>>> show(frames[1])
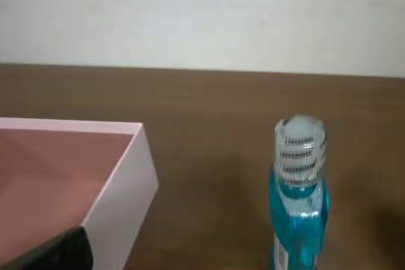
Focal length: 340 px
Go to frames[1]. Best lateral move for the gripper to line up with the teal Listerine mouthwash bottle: right.
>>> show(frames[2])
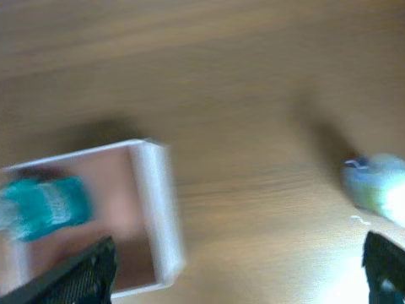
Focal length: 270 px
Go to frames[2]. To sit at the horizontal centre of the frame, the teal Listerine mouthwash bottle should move right.
